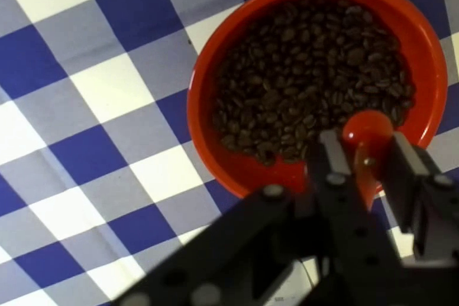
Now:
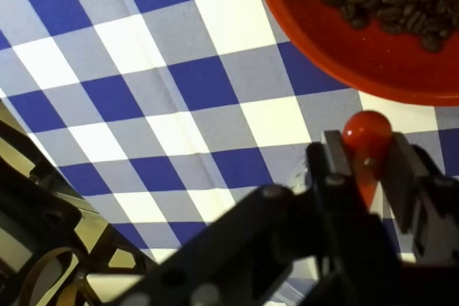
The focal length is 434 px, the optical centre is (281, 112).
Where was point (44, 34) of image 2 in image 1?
out of view
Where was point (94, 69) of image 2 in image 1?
[27, 242]
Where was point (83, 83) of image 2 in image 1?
[14, 258]
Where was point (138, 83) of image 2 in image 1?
[75, 243]
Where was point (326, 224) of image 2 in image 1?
on the gripper
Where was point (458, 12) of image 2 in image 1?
hidden
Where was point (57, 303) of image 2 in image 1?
out of view
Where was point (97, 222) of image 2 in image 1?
out of view
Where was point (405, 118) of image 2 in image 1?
hidden
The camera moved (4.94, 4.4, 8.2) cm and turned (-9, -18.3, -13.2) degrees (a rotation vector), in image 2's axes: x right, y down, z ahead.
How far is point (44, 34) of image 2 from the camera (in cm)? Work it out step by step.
Match in image 1: out of view, so can't triangulate
Estimated depth ≈ 33.7 cm
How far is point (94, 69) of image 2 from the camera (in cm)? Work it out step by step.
Match in image 1: (27, 242)
Lens distortion: small
Without the rotation = (27, 242) rotated by (9, 18.3, 13.2) degrees = (180, 122)
Shift in x = 180 - 94 = 86 px
Pixels from centre = 180 - 281 = -101 px
Depth = (focal length × move right - pixels from centre × move ahead) / shift = (434 × 4.94 - (-101) × 8.2) / 86 = (2143.96 - (-828.2)) / 86 = 2972.16 / 86 = 34.6 cm
